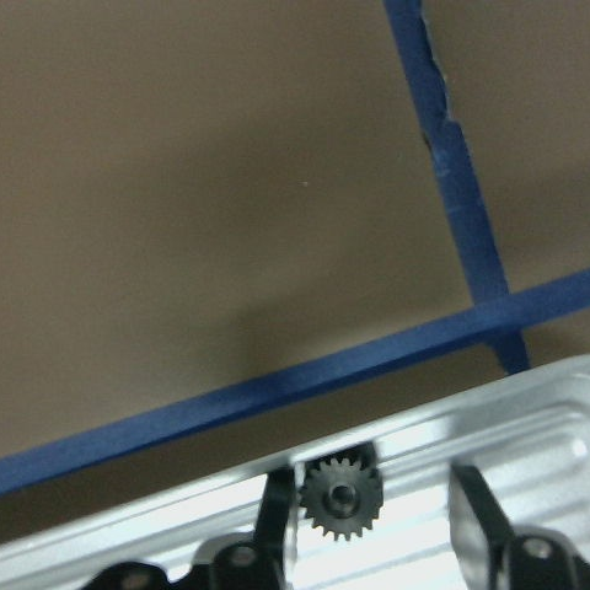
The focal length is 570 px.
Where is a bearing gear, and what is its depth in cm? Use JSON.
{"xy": [342, 497], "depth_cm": 14.9}
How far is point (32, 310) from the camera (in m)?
0.161
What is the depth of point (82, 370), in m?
0.162
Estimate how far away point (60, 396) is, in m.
0.163
